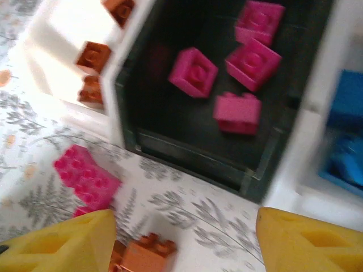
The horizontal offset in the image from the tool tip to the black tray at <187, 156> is 0.1 in right.
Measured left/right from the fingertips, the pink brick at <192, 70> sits 0.3 in right.
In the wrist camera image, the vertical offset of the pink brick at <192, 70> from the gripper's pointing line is 1.6 in up.
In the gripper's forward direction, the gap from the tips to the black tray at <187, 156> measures 2.9 in.
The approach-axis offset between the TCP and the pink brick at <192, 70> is 5.1 in.
